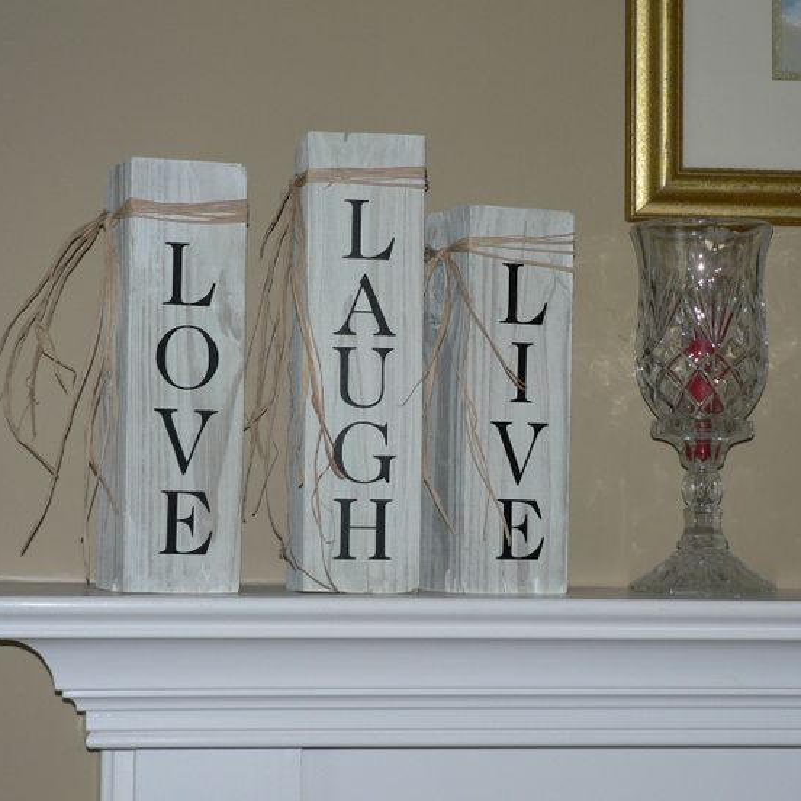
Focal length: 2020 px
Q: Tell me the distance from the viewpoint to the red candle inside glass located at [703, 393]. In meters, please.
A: About 1.42 meters
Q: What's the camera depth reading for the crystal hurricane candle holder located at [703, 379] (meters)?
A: About 1.42 meters
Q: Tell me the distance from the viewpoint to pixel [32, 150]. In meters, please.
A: About 1.49 meters
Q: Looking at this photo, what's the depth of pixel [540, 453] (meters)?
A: About 1.37 meters
